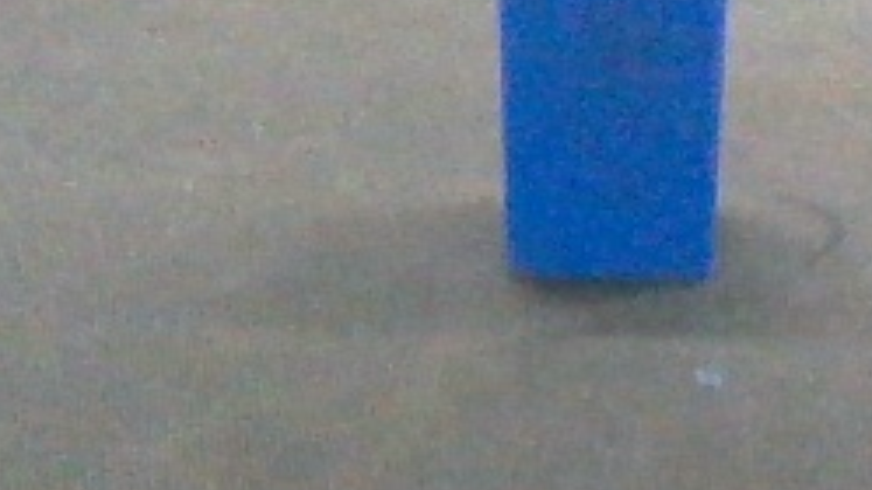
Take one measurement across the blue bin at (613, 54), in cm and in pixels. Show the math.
Physical size ~ 4.6 cm
Endpoints: (502, 54), (723, 54)
Size in pixels = 723 - 502 = 221 px
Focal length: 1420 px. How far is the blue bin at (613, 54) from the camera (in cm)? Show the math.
Distance = focal length * physical size / size in pixels = 1420 * 4.6 / 221 = 29.6 cm
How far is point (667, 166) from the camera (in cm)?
30.9
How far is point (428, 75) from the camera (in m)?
0.436
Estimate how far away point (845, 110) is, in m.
0.409
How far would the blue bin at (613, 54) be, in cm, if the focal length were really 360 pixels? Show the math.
Distance = focal length * physical size / size in pixels = 360 * 4.6 / 221 = 7.5 cm
